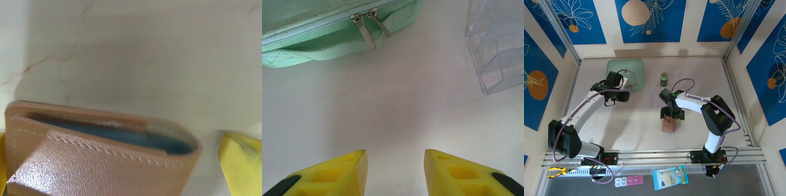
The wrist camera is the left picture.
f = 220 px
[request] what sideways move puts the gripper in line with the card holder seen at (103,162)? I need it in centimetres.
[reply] Left: 0.5 cm
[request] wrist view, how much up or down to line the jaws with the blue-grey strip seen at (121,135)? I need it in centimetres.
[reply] Up: 0.9 cm
